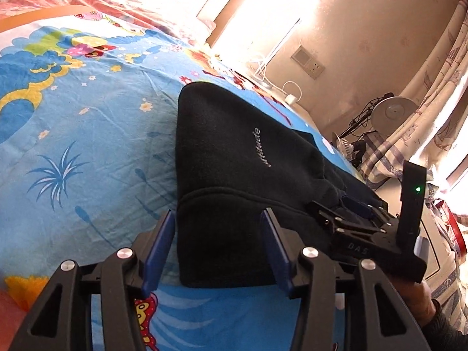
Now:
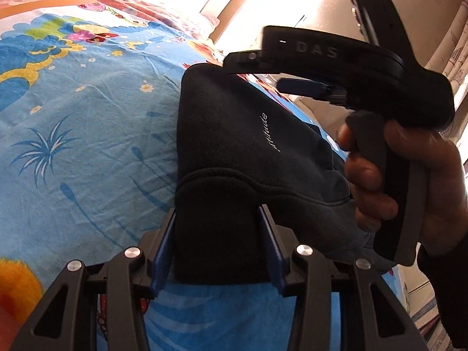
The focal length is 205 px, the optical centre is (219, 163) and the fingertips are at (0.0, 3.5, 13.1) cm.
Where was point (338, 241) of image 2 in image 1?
[325, 248]
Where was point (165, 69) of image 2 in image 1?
[163, 84]
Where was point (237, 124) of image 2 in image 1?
[230, 144]
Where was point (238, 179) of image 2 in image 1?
[233, 195]
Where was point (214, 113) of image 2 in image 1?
[208, 135]
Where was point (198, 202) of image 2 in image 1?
[195, 220]
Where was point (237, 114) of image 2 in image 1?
[231, 132]
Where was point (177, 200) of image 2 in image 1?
[178, 217]
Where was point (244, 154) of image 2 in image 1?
[236, 174]
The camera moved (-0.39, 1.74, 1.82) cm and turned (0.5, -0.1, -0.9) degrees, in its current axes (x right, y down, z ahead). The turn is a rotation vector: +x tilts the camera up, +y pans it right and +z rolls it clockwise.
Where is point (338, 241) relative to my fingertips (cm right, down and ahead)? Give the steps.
In image 1: (325, 248)
Lens distortion: too large to triangulate
Estimated depth ≈ 16.1 cm
Right of the camera ≈ 11.3 cm
Down from the camera ≈ 7.4 cm
Offset = (right, down, depth) - fingertips = (11.3, 7.4, 16.1) - (0.0, 3.5, 13.1) = (11.3, 3.9, 3.0) cm
Between the fingers? no
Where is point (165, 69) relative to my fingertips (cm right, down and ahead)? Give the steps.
In image 1: (163, 84)
Lens distortion: too large to triangulate
Estimated depth ≈ 26.2 cm
Right of the camera ≈ -7.6 cm
Down from the camera ≈ -13.5 cm
Offset = (right, down, depth) - fingertips = (-7.6, -13.5, 26.2) - (0.0, 3.5, 13.1) = (-7.6, -17.0, 13.1) cm
Between the fingers? no
